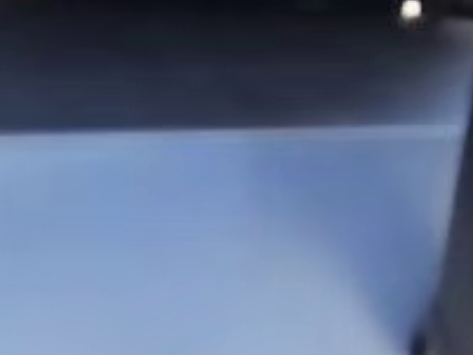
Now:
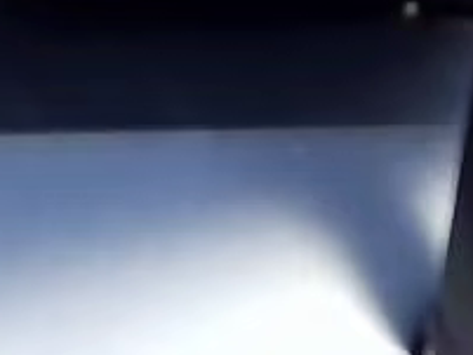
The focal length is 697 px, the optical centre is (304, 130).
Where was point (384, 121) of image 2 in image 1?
moved
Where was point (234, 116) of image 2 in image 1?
moved
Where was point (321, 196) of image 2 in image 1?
moved
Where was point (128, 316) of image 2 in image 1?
out of view
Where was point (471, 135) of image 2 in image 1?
on the gripper
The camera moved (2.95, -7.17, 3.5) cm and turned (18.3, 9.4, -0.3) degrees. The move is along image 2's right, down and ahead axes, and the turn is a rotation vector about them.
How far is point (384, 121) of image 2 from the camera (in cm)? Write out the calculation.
Match in image 1: it moved, so can't triangulate
Depth ~ 7.4 cm
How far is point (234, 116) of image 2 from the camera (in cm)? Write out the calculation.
Match in image 1: it moved, so can't triangulate
Depth ~ 7.1 cm
